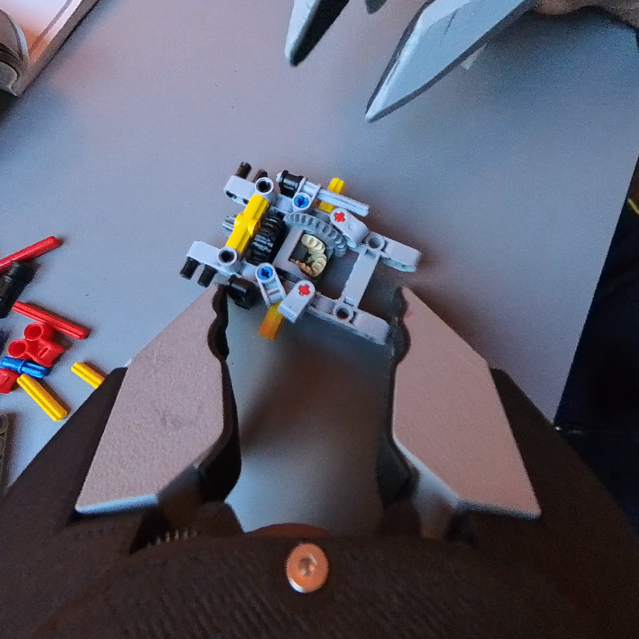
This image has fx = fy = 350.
**Question:** Depth of the spot at pixel (126,82) from the viewer?
1) 17.5 cm
2) 32.7 cm
3) 5.1 cm
4) 9.4 cm
**Answer:** 1

**Question:** Which of these is closer to the viewer: the spot at pixel (97,347) or the spot at pixel (450,342)?
1) the spot at pixel (450,342)
2) the spot at pixel (97,347)
**Answer:** 1

**Question:** camera to the spot at pixel (494,450) distance pls
1) 13.2 cm
2) 7.1 cm
3) 3.8 cm
**Answer:** 2

**Question:** At what distance from the camera does the spot at pixel (612,258) appear?
1) 55.2 cm
2) 6.7 cm
3) 27.4 cm
4) 13.6 cm
**Answer:** 3

**Question:** Which is farther from the spot the photo was taken from, the spot at pixel (623,349) or the spot at pixel (495,30)?
1) the spot at pixel (495,30)
2) the spot at pixel (623,349)
**Answer:** 2

